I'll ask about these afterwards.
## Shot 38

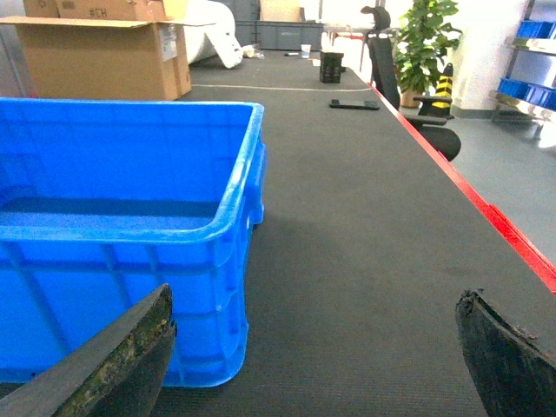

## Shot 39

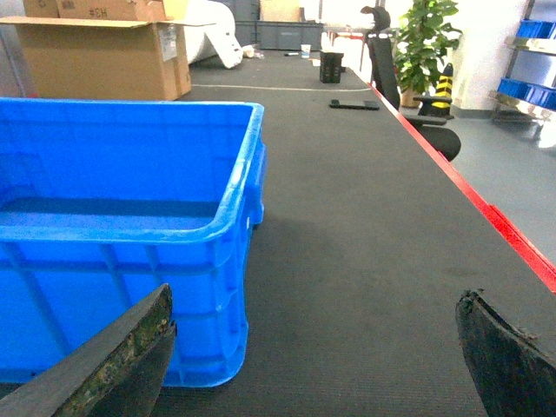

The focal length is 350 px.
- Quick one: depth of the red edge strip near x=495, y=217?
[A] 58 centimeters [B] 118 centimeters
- [A]
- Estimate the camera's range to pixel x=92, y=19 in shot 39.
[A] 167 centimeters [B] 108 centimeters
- [B]
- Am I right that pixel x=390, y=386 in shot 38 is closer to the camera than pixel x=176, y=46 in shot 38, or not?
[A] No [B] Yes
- [B]
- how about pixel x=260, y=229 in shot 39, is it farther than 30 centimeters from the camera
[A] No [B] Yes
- [B]
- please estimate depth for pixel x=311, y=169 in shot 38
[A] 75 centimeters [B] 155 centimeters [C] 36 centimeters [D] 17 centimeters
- [A]
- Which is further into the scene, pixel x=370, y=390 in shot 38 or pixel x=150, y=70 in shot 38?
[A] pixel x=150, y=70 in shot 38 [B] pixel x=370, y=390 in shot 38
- [A]
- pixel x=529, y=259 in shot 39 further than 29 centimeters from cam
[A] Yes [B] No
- [A]
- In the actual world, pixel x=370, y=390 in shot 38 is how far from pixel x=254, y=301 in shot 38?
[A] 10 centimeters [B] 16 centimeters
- [B]
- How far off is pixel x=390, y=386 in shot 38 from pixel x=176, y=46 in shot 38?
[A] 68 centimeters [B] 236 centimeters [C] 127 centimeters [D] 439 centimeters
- [C]
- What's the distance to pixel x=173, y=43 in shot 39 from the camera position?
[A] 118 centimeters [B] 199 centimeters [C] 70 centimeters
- [A]
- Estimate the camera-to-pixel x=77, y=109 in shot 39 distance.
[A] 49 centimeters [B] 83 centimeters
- [A]
